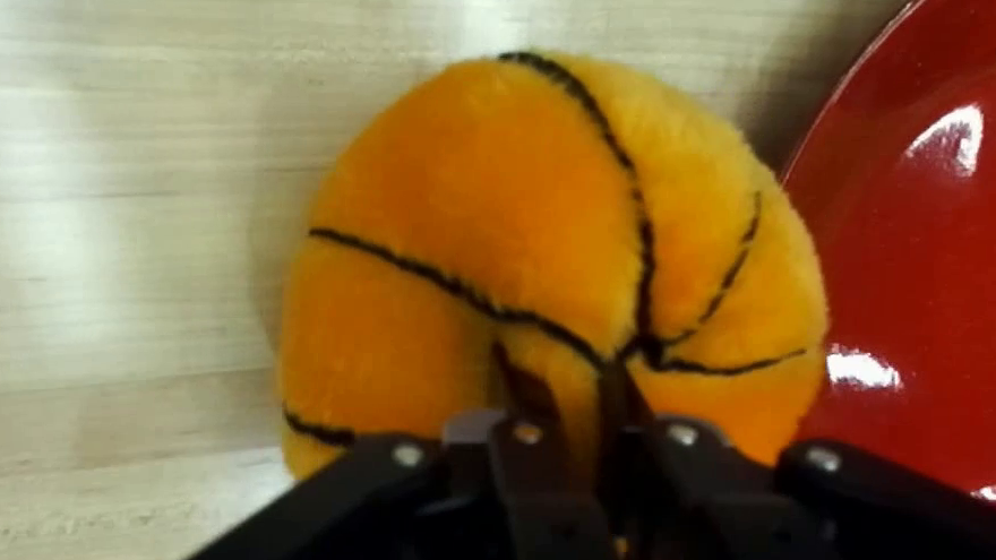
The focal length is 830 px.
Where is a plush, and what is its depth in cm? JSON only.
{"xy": [557, 224], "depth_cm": 15.1}
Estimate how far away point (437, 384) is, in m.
0.158
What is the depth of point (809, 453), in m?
0.121
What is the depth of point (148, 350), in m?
0.236
